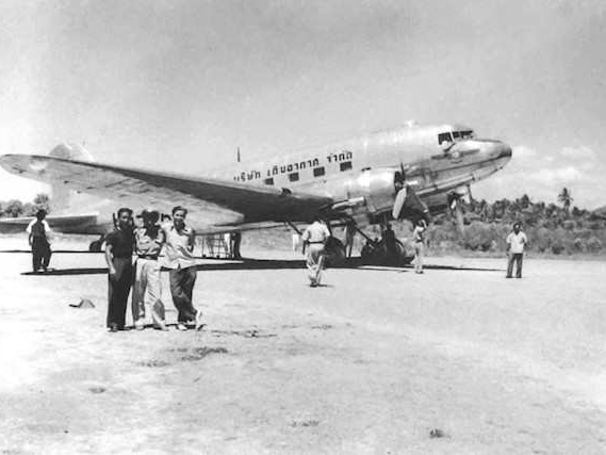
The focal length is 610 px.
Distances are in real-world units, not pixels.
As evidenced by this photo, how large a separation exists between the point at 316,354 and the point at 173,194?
45.1 ft

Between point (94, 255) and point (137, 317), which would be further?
point (94, 255)

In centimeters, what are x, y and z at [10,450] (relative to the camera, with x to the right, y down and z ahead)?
(-172, 131, 357)

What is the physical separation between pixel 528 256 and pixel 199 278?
819 inches

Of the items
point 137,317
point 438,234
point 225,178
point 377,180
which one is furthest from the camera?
point 438,234

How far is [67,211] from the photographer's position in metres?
28.0

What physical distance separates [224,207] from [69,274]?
20.1ft

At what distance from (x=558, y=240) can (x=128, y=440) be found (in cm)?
3590

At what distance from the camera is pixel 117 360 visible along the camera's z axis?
6.02 meters

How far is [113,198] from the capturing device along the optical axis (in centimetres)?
1985

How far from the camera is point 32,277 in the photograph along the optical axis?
1479 cm

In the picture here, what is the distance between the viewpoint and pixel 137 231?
8650mm

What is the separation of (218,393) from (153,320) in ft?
11.2

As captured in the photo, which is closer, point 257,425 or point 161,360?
point 257,425

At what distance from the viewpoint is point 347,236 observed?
21.7m

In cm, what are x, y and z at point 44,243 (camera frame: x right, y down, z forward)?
(-681, 42, 1600)

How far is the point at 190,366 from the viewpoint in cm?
583

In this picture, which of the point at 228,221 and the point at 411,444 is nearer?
the point at 411,444

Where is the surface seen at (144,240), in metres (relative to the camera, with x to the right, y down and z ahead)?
(-2.20, 0.18, 8.45)

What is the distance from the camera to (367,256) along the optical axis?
73.6 feet

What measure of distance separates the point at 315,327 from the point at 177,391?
3.39 m

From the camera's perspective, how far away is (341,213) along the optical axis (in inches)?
775

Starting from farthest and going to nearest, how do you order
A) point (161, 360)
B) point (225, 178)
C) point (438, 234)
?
1. point (438, 234)
2. point (225, 178)
3. point (161, 360)
